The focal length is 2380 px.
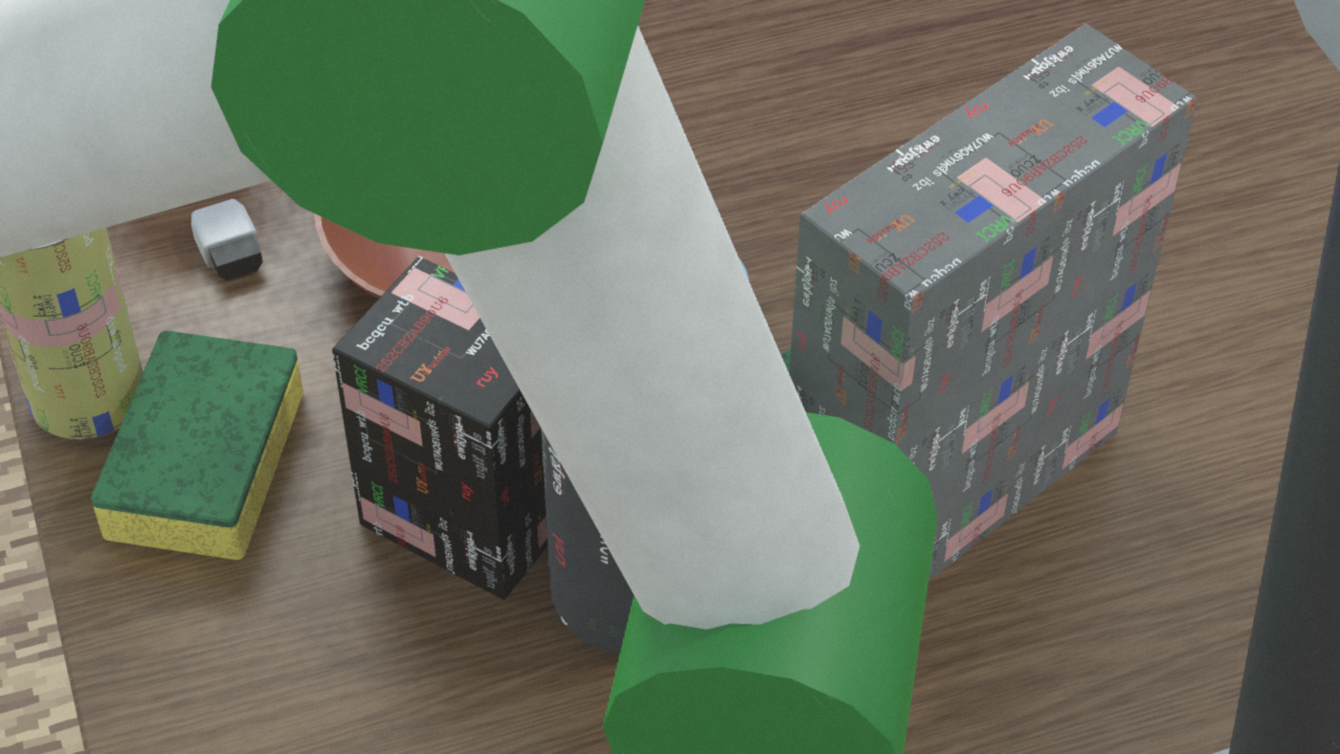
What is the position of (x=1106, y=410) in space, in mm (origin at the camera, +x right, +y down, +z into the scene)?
(194, 15, 1053)

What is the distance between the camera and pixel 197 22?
1.971ft

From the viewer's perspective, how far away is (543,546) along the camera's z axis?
1.033 metres

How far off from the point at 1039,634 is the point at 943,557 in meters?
0.052

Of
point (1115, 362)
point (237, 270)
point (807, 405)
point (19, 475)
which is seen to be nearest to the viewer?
point (807, 405)

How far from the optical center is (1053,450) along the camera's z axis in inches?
40.82

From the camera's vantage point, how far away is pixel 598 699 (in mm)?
988

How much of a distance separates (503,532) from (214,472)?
0.444 ft

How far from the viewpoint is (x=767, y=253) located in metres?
1.151

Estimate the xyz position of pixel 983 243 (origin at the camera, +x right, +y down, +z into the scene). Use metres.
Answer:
(0.115, -0.049, 0.868)

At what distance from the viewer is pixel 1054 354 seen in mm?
973

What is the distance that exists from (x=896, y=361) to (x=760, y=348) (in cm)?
21.2

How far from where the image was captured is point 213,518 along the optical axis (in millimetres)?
1010

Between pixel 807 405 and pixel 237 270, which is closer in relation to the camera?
pixel 807 405

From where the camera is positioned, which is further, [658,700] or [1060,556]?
[1060,556]

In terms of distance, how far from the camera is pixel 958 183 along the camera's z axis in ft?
2.914

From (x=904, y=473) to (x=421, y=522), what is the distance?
29.6 centimetres
